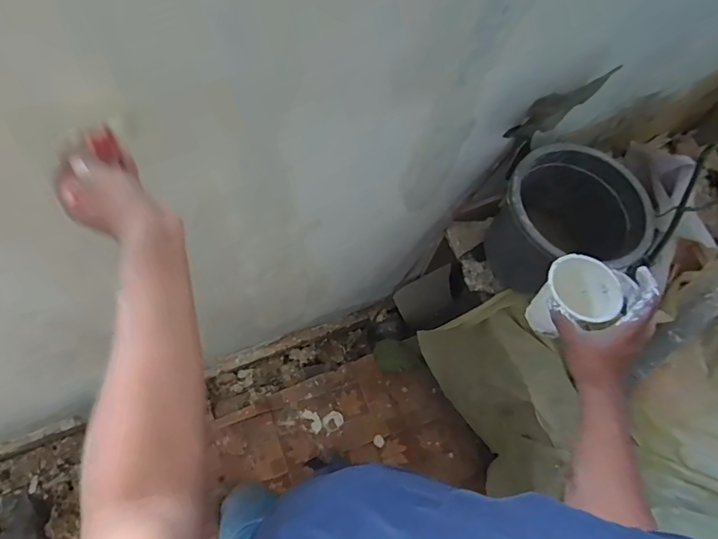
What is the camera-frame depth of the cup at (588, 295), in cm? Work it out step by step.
Opposite edges: (595, 258), (550, 338)
True span across the view: about 12.2 cm
Span in the image = sqrt((595 - 550)^2 + (338 - 258)^2) = 92 px
Focal length: about 440 px
Distance = focal length * true span / span in the image = 440 * 12.2 / 92 = 58.3 cm
